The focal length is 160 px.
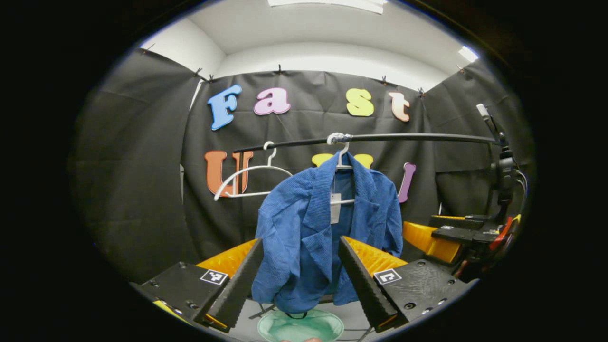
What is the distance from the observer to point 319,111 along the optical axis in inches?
31.12

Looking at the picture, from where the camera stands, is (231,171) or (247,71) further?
(247,71)

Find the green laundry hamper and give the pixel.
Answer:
[300,327]

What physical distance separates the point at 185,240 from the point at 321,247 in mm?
805

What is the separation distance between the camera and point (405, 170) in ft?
2.33

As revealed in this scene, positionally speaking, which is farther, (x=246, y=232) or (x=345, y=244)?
(x=246, y=232)

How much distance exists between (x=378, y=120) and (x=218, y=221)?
1149 millimetres

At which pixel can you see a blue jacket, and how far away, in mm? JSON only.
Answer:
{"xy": [313, 228], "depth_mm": 288}

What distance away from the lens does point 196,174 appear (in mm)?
728

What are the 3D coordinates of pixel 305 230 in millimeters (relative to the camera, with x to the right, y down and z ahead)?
(5, 131, 293)

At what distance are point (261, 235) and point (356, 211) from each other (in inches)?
8.34

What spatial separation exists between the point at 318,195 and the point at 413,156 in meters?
0.74

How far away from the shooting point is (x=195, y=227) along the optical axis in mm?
722

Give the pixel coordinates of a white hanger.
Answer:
(340, 155)

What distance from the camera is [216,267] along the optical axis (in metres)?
0.08

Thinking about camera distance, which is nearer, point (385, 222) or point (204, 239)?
point (385, 222)

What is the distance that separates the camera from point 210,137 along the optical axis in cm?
76.1

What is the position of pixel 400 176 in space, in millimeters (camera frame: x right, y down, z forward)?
(546, 16, 721)

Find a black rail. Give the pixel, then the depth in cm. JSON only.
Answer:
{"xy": [404, 137], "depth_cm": 25.7}

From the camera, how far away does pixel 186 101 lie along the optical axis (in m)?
0.67

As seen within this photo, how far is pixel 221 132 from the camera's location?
0.77 meters
